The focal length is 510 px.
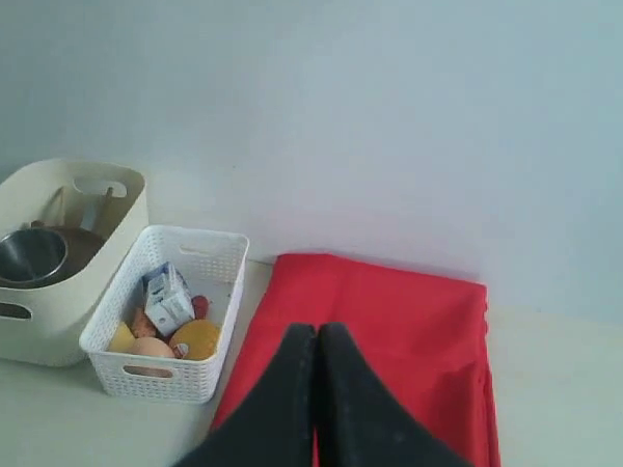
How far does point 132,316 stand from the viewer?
659 millimetres

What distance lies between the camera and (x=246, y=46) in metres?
0.564

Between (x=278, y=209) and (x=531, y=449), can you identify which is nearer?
(x=531, y=449)

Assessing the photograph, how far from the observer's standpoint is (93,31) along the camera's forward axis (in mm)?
593

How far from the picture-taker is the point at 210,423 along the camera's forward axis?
578 millimetres

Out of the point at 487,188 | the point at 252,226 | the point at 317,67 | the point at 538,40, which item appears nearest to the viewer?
the point at 538,40

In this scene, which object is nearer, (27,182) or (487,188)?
(487,188)

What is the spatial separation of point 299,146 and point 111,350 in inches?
12.84

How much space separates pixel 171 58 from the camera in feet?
1.950

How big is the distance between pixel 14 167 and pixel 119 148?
0.194 m

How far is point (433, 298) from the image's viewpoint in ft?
2.273

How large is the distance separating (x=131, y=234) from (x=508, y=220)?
477mm

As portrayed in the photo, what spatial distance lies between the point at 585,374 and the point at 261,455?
2.300 ft

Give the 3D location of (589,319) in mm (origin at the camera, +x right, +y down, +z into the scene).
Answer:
(387, 119, 721)

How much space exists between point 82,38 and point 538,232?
60.0 cm

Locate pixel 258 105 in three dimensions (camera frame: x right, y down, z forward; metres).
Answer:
(-0.064, -0.154, 0.610)

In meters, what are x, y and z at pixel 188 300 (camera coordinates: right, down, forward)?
(-0.154, 0.084, 0.645)

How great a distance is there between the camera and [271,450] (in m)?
0.069

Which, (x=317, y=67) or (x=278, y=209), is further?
(x=278, y=209)

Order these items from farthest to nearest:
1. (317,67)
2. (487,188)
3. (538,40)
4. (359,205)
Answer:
(359,205) > (487,188) > (317,67) > (538,40)

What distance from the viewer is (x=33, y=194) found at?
2.339 feet

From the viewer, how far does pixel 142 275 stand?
0.694m

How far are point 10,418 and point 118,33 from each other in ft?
1.455
